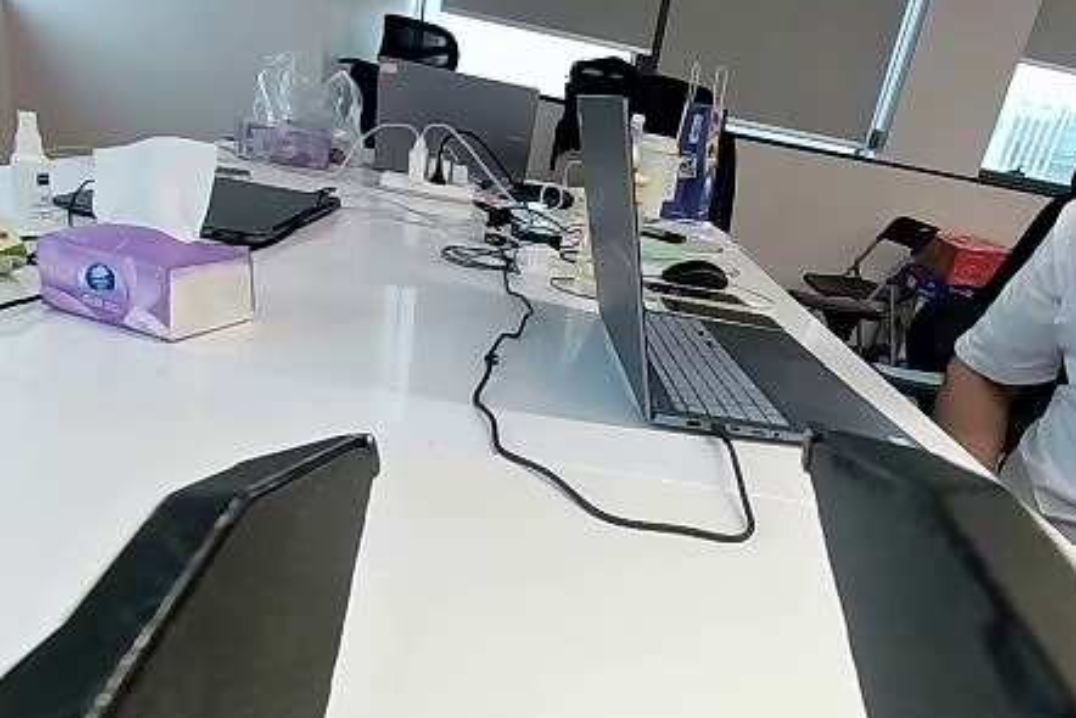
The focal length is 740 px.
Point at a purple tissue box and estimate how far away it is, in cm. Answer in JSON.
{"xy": [120, 276], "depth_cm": 56.6}
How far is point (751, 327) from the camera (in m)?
1.017
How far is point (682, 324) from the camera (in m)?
0.958
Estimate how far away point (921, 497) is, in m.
0.071
